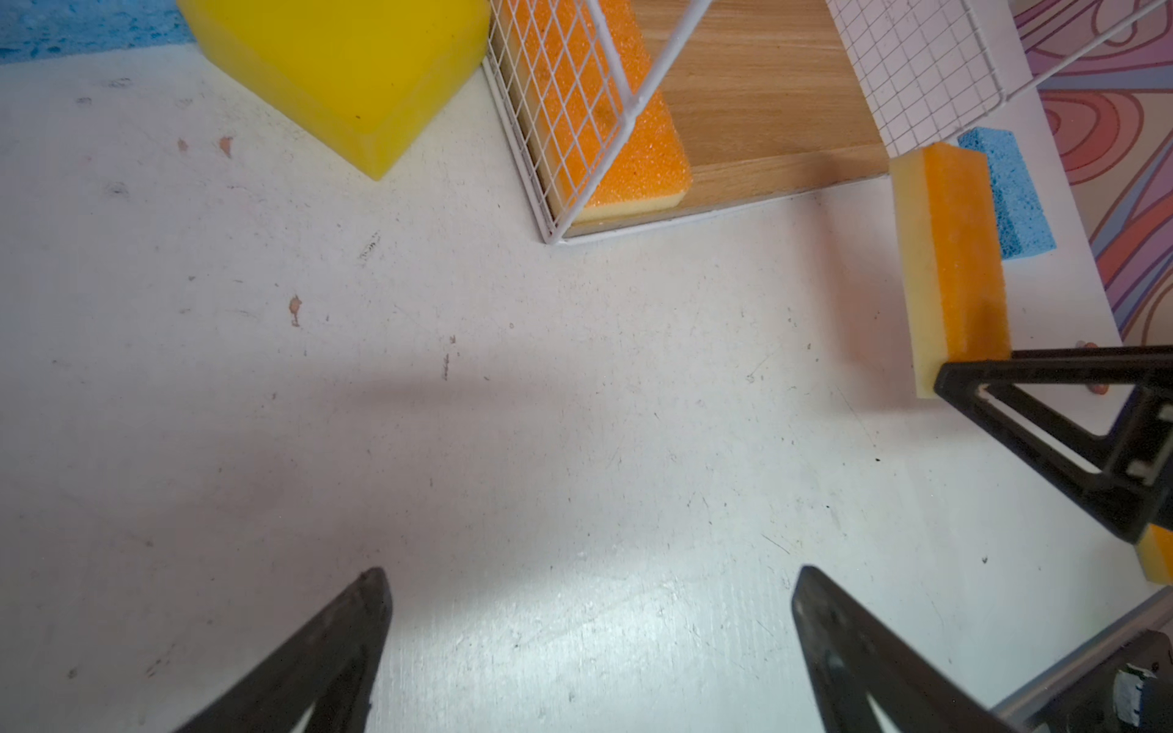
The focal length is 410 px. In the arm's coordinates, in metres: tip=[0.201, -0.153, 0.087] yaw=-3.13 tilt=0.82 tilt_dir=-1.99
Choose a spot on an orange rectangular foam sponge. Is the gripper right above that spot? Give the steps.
Orange rectangular foam sponge: pixel (564, 98)
Spot straight below the gripper: (504, 547)
Offset right in the image: about 0.004 m
Offset up in the image: about 0.160 m
Image right, in the arm's axes = (cos(yaw), sin(yaw)) = (cos(-3.13), sin(-3.13)) = (-1.000, -0.012)
Image up, in the arm's axes = (-sin(yaw), cos(yaw)) = (0.012, -1.000)
Move = offset right * image right + offset up * image up = 0.004 * (-1.000, -0.012) + 0.160 * (0.012, -1.000) = (-0.002, -0.160) m
Goal = tip + move = (0.201, -0.153) + (-0.002, -0.160) = (0.199, -0.313) m
Length of the move = sqrt((-0.002)^2 + (-0.160)^2) = 0.160 m
Lined up (within 0.02 m)? 0.160 >= 0.02, so no
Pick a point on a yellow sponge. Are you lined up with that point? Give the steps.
Yellow sponge: pixel (947, 222)
Spot straight below the gripper: (504, 547)
Offset right in the image: about 0.188 m
Offset up in the image: about 0.134 m
Image right, in the arm's axes = (cos(yaw), sin(yaw)) = (cos(-3.13), sin(-3.13)) = (-1.000, -0.012)
Image up, in the arm's axes = (-sin(yaw), cos(yaw)) = (0.012, -1.000)
Move = offset right * image right + offset up * image up = 0.188 * (-1.000, -0.012) + 0.134 * (0.012, -1.000) = (-0.186, -0.136) m
Goal = tip + move = (0.201, -0.153) + (-0.186, -0.136) = (0.015, -0.289) m
Length of the move = sqrt((-0.186)^2 + (-0.136)^2) = 0.230 m
Lined up (within 0.02 m)? 0.230 >= 0.02, so no
